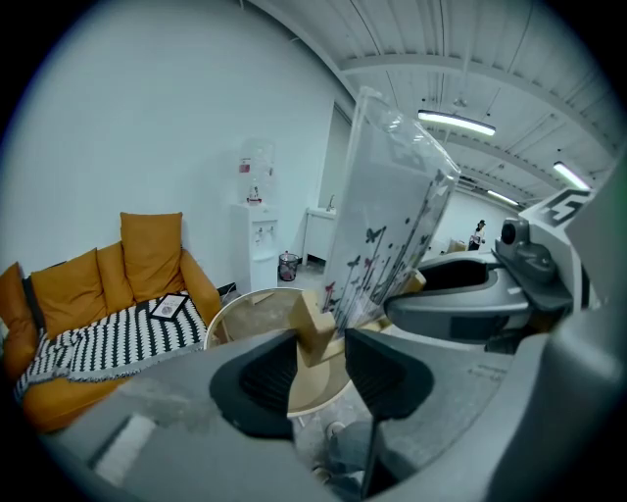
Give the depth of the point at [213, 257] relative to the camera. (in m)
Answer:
1.046 m
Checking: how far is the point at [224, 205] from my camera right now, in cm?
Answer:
99.7 cm
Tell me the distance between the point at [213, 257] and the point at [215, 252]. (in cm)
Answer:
4.4 cm
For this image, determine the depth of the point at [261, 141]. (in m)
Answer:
0.832 m
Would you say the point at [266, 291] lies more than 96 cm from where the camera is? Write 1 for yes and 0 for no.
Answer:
0
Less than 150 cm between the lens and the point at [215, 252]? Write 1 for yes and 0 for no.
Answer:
1
